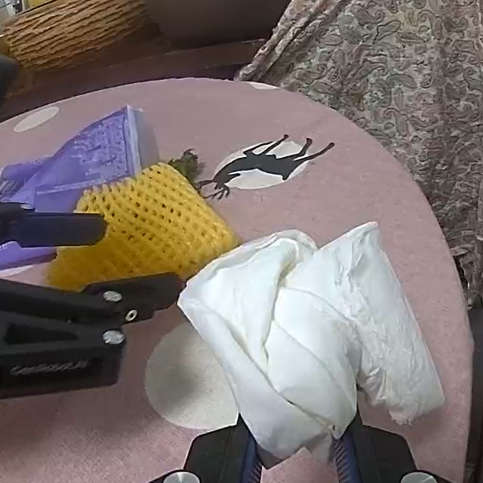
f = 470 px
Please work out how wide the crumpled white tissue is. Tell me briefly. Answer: Somewhere near 2.1 inches.
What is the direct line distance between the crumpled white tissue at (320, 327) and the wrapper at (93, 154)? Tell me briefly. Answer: The distance is about 10.0 inches.
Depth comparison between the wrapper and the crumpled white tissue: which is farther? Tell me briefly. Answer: It would be the wrapper.
